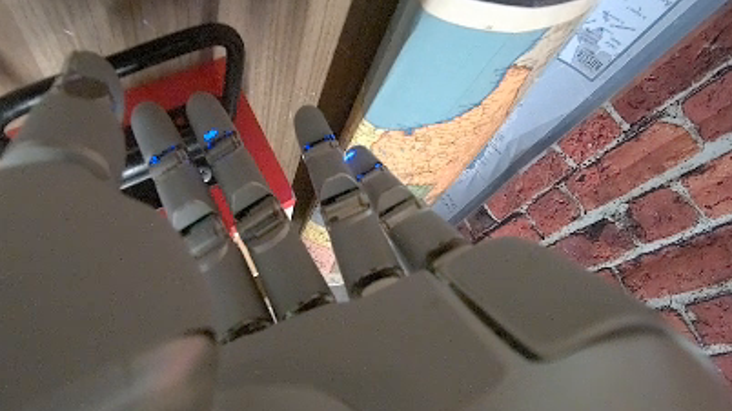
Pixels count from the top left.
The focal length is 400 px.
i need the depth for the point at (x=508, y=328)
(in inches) 2.6 inches
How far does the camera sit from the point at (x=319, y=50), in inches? 10.6 inches
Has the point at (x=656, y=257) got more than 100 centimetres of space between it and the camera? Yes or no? No
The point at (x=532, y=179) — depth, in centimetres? 77.9 centimetres
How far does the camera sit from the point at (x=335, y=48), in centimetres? 27.8 centimetres
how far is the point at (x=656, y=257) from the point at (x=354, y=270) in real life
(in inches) 27.1 inches
